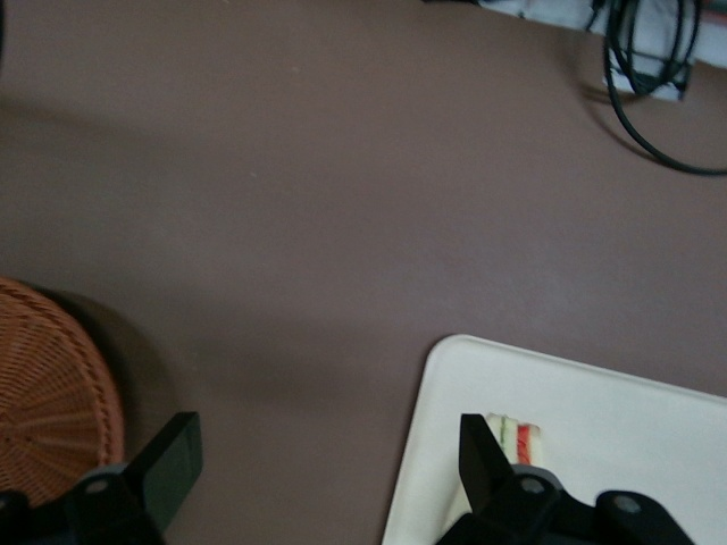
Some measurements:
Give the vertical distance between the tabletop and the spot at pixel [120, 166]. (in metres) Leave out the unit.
0.000
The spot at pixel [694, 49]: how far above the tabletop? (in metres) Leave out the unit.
0.016
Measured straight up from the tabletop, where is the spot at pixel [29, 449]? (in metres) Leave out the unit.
0.018
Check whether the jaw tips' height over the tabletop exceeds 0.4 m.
no
